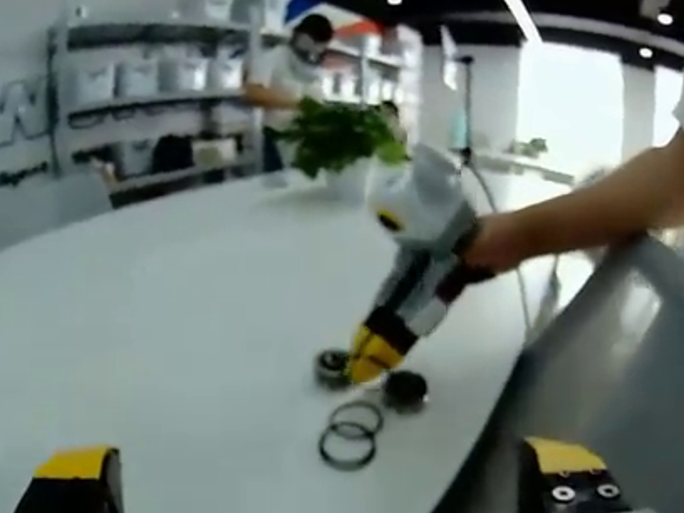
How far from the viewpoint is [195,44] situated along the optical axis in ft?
8.01

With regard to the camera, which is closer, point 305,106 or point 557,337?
point 557,337

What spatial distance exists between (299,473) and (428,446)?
0.346 ft

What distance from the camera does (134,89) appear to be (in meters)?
1.75

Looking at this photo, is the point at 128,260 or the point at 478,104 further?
the point at 478,104

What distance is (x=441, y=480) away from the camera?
0.22m

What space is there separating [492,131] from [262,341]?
535.3 cm

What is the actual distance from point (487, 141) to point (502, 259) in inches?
208.15

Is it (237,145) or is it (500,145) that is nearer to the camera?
(237,145)

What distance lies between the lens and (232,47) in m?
2.69

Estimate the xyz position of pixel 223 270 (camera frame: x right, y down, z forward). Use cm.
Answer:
(-19.4, 2.2, 56.5)

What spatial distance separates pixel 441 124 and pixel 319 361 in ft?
17.45

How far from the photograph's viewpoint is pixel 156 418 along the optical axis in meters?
0.26

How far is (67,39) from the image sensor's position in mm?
1467

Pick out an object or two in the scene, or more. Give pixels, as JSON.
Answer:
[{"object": "loose rings", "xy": [351, 438]}]

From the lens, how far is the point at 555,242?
28.8cm

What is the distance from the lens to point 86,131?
6.593 ft

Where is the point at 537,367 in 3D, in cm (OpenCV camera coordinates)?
(21.5, 11.5, 33.2)
